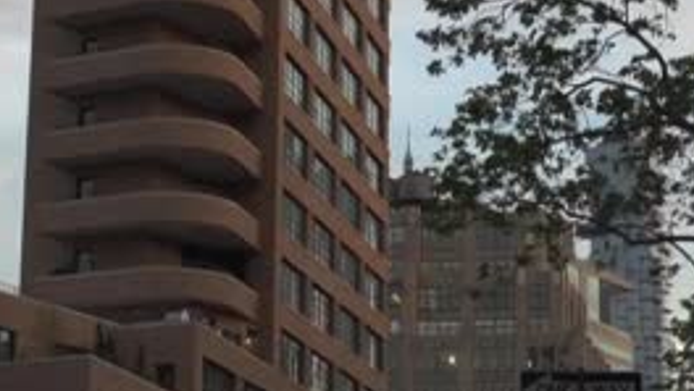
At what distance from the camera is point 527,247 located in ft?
81.2

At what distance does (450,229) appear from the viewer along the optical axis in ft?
83.4

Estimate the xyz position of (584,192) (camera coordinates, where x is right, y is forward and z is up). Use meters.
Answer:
(2.97, 24.77, 0.03)

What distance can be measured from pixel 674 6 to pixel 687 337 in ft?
77.6

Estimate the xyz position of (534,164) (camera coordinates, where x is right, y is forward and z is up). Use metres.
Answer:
(2.32, 24.42, 0.39)

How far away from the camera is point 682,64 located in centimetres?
2425

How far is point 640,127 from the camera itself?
24.2 meters

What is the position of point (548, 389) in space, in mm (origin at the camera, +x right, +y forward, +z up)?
(1838, 18064, -1781)

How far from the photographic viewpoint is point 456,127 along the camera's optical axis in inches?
966

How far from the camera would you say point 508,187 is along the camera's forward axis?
24.8 meters

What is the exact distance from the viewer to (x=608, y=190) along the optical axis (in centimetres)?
2549

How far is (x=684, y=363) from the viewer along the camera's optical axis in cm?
4820

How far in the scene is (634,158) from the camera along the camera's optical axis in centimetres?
2514

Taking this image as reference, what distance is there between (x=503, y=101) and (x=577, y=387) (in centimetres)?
682
